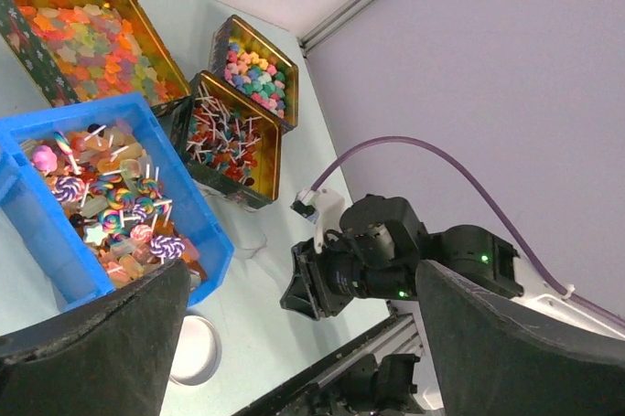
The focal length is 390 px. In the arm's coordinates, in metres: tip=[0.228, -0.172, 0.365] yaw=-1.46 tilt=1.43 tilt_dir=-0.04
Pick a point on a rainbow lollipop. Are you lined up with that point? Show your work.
Rainbow lollipop: at (61, 141)
Spot straight below the gripper: (28, 362)
Gap right in the image ≈ -0.049 m (as if seen from straight overhead; perspective puts the point's pixel right of the landing spot)
Gap up in the image ≈ 0.183 m
Image right, in the arm's axes = (cos(yaw), sin(yaw)) = (cos(-1.46), sin(-1.46)) = (0.111, -0.994)
Image up, in the arm's axes = (-sin(yaw), cos(yaw)) = (0.994, 0.111)
Move = gap right × image right + gap up × image up = -0.049 × (0.111, -0.994) + 0.183 × (0.994, 0.111) = (0.176, 0.069) m
Target = tip + move = (0.228, -0.172) + (0.176, 0.069) = (0.404, -0.103) m
Length of the move = √(0.176² + 0.069²) = 0.189 m
Lined up (within 0.02 m)? 0.189 ≥ 0.02, so no
